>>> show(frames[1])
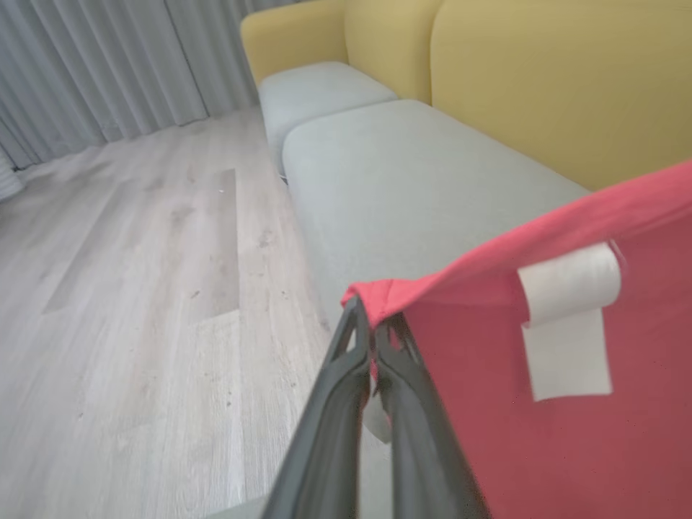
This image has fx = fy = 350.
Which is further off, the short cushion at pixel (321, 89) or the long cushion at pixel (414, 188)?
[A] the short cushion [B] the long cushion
[A] the short cushion

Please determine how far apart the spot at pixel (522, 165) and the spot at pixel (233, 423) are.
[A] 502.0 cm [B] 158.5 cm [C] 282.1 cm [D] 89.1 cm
[D] 89.1 cm

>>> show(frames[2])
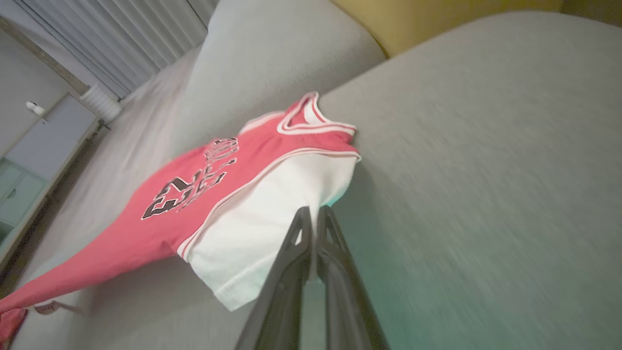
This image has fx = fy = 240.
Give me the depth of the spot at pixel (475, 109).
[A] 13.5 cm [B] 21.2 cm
[B] 21.2 cm

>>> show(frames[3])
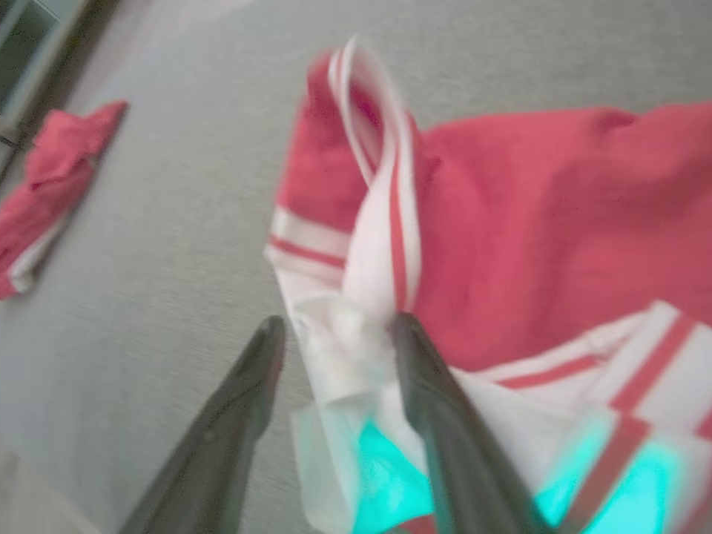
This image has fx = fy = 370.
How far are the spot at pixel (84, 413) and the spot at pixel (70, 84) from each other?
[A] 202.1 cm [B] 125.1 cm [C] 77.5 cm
[A] 202.1 cm

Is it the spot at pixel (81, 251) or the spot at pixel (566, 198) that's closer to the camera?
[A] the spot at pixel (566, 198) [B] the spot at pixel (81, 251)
[A] the spot at pixel (566, 198)

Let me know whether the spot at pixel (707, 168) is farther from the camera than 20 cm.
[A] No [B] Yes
[A] No

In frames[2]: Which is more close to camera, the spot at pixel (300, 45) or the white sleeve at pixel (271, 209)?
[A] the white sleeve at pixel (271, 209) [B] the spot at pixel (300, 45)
[A] the white sleeve at pixel (271, 209)

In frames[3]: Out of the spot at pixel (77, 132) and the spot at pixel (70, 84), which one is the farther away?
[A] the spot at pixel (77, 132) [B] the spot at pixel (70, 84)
[B] the spot at pixel (70, 84)

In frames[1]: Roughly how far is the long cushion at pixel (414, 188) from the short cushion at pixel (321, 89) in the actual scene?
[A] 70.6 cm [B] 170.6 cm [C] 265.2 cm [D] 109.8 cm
[D] 109.8 cm

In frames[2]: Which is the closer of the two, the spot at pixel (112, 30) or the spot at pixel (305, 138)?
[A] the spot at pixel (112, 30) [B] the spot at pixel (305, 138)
[B] the spot at pixel (305, 138)

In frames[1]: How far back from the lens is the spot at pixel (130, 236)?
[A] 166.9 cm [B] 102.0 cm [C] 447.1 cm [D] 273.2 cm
[A] 166.9 cm

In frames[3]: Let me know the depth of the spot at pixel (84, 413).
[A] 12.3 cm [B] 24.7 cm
[B] 24.7 cm

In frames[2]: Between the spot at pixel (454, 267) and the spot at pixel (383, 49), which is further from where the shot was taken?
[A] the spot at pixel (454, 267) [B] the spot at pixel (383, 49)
[B] the spot at pixel (383, 49)

